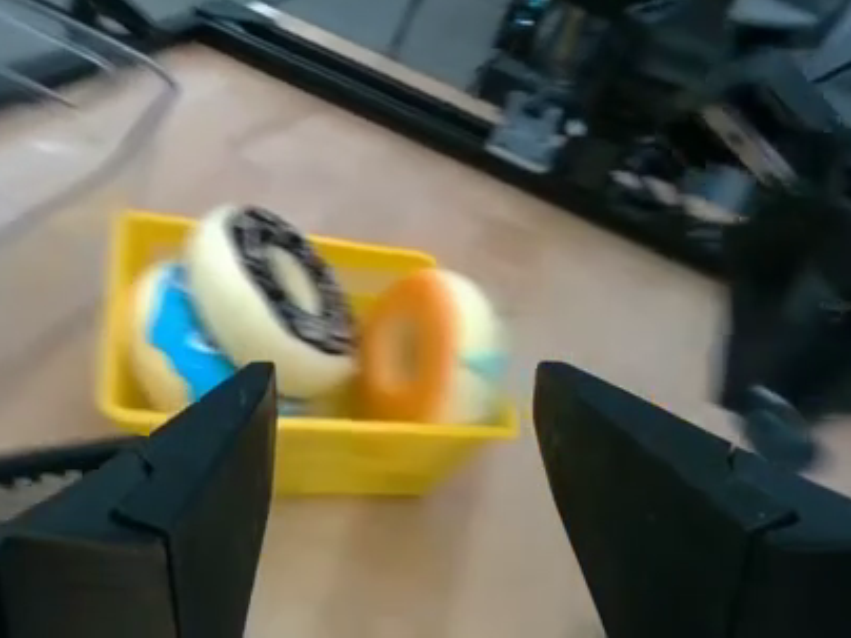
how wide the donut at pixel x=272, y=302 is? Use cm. Something like 8 cm.
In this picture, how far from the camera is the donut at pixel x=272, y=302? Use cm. I'd estimate 24 cm.
